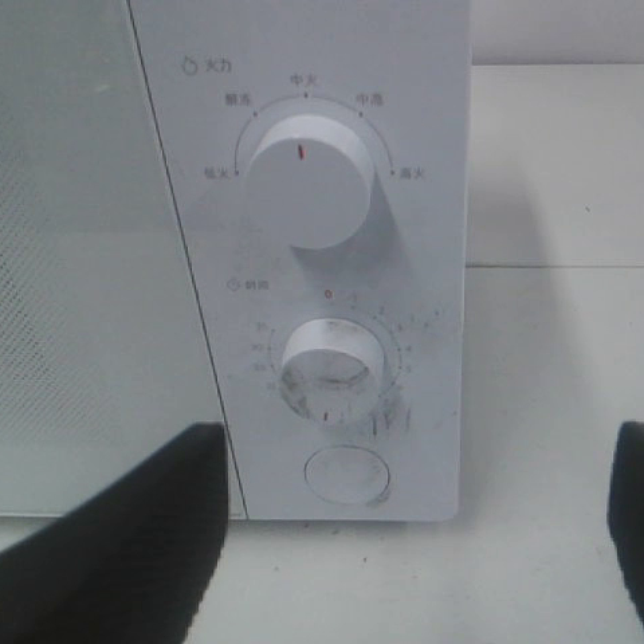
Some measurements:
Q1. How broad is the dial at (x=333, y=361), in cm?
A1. 3.6

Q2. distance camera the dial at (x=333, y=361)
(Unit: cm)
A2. 22.8

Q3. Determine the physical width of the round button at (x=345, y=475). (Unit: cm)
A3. 3.5

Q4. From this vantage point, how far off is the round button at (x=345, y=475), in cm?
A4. 28.2

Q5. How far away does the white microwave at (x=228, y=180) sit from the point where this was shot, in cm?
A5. 21.1

